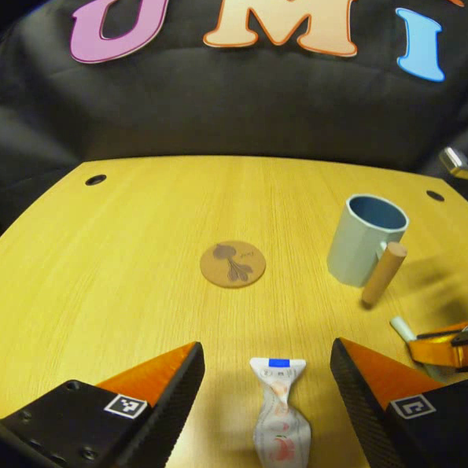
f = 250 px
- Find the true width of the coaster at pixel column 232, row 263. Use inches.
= 3.1
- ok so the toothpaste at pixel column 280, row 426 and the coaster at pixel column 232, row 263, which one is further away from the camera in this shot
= coaster
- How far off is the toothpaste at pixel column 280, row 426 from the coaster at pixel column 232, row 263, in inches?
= 8.1
